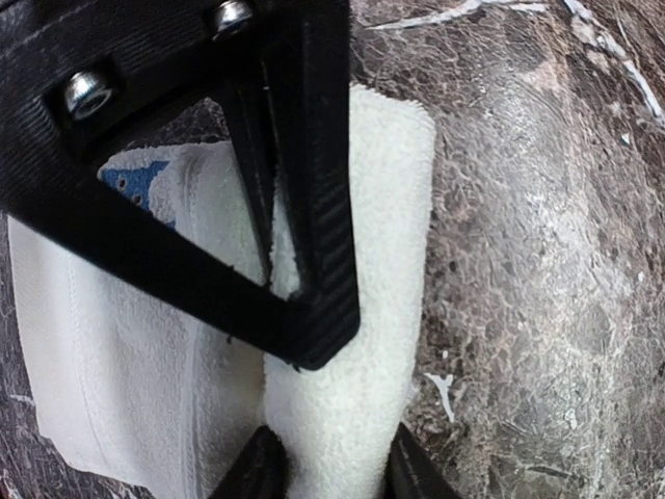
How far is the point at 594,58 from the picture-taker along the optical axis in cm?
9.1

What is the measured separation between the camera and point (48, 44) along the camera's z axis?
0.088 ft

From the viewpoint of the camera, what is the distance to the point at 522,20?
0.323 feet

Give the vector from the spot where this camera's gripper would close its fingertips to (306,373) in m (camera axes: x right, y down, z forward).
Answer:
(-0.006, -0.028, -0.019)

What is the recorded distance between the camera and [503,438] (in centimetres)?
9.1

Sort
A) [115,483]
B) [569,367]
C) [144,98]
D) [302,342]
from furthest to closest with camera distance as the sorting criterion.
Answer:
[115,483] → [569,367] → [302,342] → [144,98]

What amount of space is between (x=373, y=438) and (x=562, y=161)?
98mm

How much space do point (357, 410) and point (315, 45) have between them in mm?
72

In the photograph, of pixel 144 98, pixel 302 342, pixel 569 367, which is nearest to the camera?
pixel 144 98

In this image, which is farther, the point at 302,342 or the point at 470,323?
the point at 470,323

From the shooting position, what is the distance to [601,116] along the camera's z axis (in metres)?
0.091

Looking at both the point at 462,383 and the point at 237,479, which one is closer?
the point at 237,479

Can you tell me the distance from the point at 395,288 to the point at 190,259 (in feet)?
0.147

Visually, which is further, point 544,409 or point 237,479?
point 544,409

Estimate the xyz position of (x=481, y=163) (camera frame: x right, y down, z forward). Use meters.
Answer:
(0.048, -0.027, 0.100)

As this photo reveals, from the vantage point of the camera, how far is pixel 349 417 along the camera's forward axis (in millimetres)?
73

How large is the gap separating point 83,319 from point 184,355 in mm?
51

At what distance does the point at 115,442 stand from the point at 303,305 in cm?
10.8

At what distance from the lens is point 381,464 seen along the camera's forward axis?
0.245ft

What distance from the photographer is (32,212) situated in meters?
0.032

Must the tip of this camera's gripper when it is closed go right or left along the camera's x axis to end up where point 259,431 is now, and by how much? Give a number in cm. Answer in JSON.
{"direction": "left", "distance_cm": 1.9}

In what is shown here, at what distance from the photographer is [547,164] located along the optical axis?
0.095 metres

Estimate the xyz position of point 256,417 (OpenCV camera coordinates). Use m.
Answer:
(-0.019, 0.047, 0.092)

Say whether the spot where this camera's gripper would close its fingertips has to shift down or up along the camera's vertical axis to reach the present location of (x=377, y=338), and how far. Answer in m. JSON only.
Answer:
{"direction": "up", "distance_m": 0.035}

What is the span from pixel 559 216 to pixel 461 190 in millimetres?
33

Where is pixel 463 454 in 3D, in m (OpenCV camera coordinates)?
(0.044, 0.064, 0.093)

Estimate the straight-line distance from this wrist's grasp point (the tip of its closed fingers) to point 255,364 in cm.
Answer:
3.1
